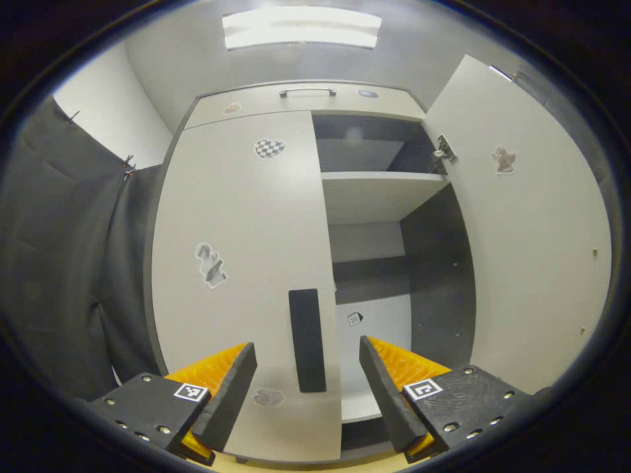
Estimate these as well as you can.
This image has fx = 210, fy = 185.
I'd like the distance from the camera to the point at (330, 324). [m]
approx. 0.211 m
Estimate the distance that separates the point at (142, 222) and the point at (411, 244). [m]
approx. 1.101 m
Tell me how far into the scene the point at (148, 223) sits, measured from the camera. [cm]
approx. 24.1 cm
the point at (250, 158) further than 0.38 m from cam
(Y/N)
N
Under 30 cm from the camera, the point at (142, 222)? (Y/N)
N
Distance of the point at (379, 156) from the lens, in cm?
approx. 52.9 cm
